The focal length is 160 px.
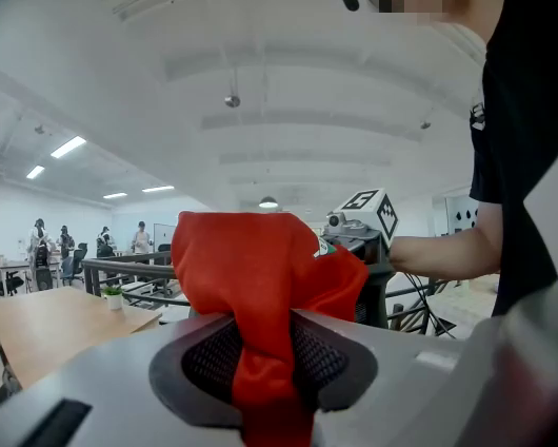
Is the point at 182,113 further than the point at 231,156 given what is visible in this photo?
No

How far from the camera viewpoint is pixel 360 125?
318.8cm

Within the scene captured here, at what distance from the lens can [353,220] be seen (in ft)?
0.787

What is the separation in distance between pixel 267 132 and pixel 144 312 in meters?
3.821

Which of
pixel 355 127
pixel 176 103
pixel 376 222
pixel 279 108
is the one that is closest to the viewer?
pixel 376 222

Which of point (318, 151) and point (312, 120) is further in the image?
point (318, 151)

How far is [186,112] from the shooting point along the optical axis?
96.11 inches

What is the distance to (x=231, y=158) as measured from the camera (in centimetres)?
422.8

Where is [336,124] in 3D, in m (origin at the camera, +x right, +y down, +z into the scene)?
(1.316, -2.199, 3.211)

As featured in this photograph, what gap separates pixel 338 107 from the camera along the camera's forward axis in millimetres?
2720

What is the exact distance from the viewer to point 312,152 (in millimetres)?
4185

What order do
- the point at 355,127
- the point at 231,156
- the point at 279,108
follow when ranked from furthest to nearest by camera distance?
the point at 231,156 > the point at 355,127 > the point at 279,108

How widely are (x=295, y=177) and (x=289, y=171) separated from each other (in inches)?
16.83

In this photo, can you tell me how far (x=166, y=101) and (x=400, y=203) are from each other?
6932mm

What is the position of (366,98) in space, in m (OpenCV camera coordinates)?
(1.723, -2.372, 2.447)

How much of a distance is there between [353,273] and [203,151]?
4265 mm

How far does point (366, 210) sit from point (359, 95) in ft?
11.517

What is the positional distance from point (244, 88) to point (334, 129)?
2.166 m

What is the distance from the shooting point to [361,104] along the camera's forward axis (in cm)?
261.3

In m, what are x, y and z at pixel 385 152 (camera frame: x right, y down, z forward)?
(3.110, -2.048, 4.026)

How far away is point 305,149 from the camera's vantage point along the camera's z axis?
4052 millimetres

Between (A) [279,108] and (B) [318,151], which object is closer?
(A) [279,108]

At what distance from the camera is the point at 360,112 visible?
281.0 cm
